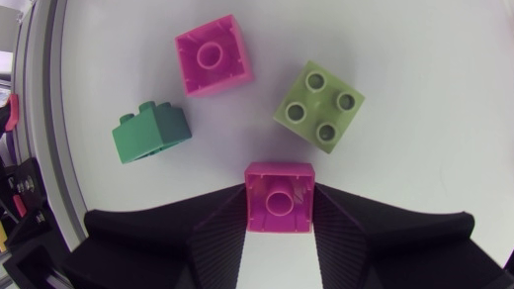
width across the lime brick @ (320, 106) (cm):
3.1
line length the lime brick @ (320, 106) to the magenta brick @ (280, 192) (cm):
4.1
